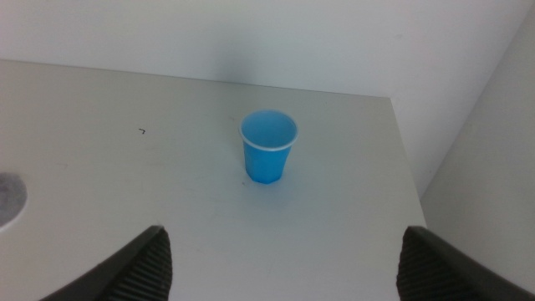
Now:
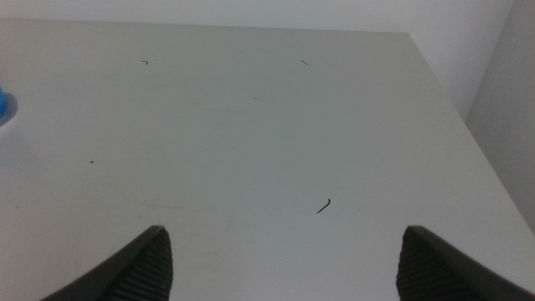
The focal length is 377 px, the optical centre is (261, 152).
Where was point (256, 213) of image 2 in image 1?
out of view
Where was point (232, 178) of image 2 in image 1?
[224, 282]
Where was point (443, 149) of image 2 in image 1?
hidden
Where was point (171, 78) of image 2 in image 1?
[170, 150]
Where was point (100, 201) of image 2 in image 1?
out of view
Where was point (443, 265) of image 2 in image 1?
on the gripper
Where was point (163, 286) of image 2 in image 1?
on the gripper
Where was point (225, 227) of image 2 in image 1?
out of view
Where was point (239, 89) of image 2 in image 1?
[232, 168]
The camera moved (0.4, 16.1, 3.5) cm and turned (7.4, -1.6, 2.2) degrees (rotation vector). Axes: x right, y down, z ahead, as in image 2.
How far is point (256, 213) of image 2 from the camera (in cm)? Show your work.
Match in image 1: out of view, so can't triangulate
Depth by eye ≈ 30.2 cm
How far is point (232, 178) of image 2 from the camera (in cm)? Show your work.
Match in image 1: (224, 282)
Lens distortion: small
With the camera's turn undone = (224, 282) rotated by (-7.4, 1.6, -2.2) degrees = (239, 340)
Shift in y = 340 − 178 = 162 px
Pixels from centre = 340 − 152 = 188 px
Depth = (focal length × move down − pixels from centre × move ahead) / shift = (377 × 16.1 − 188 × 3.5) / 162 = (6069.7 − 658) / 162 = 5411.7 / 162 = 33.4 cm
